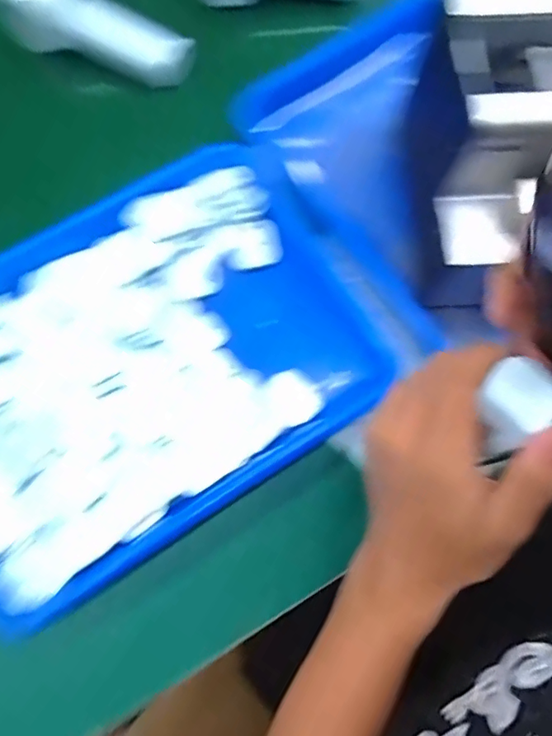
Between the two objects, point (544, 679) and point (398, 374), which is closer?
point (544, 679)

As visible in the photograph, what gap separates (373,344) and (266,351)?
0.081 meters

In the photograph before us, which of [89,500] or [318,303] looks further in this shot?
[318,303]

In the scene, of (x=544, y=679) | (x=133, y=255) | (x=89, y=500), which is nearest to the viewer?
(x=544, y=679)

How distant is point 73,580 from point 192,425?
128 mm

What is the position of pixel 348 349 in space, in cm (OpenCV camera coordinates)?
(5.6, -1.4, 40.2)

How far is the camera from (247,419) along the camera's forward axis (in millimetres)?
388

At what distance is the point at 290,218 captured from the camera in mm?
423

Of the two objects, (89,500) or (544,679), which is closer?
(544,679)

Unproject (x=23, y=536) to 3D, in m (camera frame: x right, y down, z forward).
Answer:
(-0.171, 0.114, 0.349)

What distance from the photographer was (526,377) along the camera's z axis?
0.239m

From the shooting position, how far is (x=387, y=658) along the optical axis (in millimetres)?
290

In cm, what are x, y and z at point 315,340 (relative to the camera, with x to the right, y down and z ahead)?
(3.0, -2.1, 40.3)

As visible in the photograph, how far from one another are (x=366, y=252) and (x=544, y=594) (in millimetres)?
297

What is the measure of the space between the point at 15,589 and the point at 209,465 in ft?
0.485

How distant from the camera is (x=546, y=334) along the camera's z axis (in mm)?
268

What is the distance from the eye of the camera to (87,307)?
1.281 feet

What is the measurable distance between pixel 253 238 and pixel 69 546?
0.267m

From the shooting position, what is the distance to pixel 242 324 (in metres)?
0.406

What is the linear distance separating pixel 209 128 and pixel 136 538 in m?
0.438

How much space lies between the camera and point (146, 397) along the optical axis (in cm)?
38.2

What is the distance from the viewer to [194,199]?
1.361 feet

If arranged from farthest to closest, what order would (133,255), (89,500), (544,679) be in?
1. (133,255)
2. (89,500)
3. (544,679)
